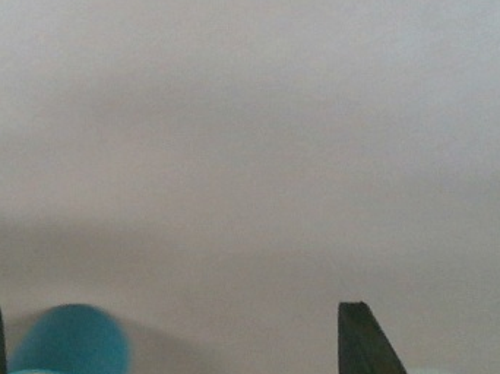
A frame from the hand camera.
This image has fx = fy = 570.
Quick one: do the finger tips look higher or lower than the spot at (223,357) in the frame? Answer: Higher.
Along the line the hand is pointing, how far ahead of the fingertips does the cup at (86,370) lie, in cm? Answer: Approx. 15.5 cm.
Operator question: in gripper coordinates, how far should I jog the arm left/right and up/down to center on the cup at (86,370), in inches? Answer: Left 2.4 in; down 4.5 in.
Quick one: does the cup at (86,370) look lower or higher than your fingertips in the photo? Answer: Lower.
